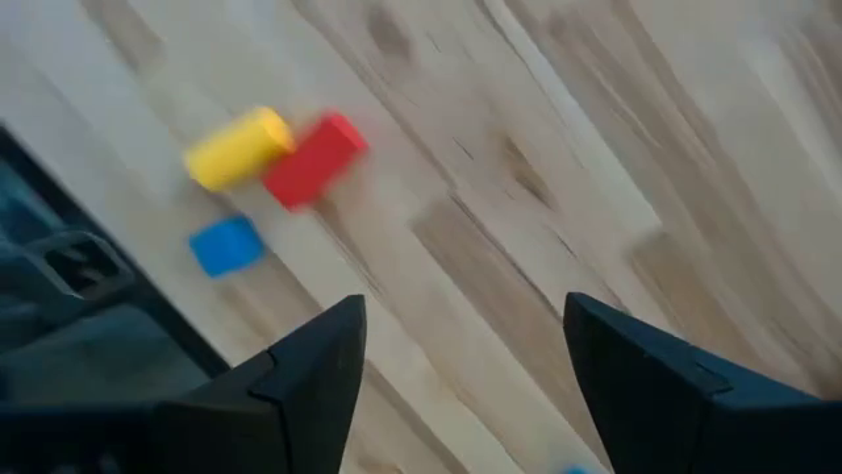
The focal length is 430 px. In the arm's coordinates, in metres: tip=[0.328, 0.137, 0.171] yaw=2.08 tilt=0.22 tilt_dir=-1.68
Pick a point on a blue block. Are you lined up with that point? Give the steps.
Blue block: pixel (226, 244)
Where the gripper would land: (493, 205)
Offset right in the image ≈ -0.167 m
Offset up in the image ≈ -0.025 m
Image right, in the arm's axes = (cos(yaw), sin(yaw)) = (cos(2.08), sin(2.08)) = (-0.487, 0.873)
Image up, in the arm's axes = (-sin(yaw), cos(yaw)) = (-0.873, -0.487)
Move = offset right × image right + offset up × image up = -0.167 × (-0.487, 0.873) + (-0.025) × (-0.873, -0.487) = (0.103, -0.134) m
Goal = tip + move = (0.328, 0.137) + (0.103, -0.134) = (0.431, 0.003) m
Length of the move = √(0.103² + (-0.134)²) = 0.169 m
Lined up (within 0.02 m)? 0.169 ≥ 0.02, so no
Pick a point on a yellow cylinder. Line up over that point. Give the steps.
Yellow cylinder: pixel (253, 142)
Where the gripper would land: (493, 205)
Offset right in the image ≈ -0.143 m
Offset up in the image ≈ 0.039 m
Image right, in the arm's axes = (cos(yaw), sin(yaw)) = (cos(2.08), sin(2.08)) = (-0.487, 0.873)
Image up, in the arm's axes = (-sin(yaw), cos(yaw)) = (-0.873, -0.487)
Move = offset right × image right + offset up × image up = -0.143 × (-0.487, 0.873) + 0.039 × (-0.873, -0.487) = (0.036, -0.144) m
Goal = tip + move = (0.328, 0.137) + (0.036, -0.144) = (0.364, -0.007) m
Length of the move = √(0.036² + (-0.144)²) = 0.148 m
Already lined up (within 0.02 m)? 0.148 ≥ 0.02, so no
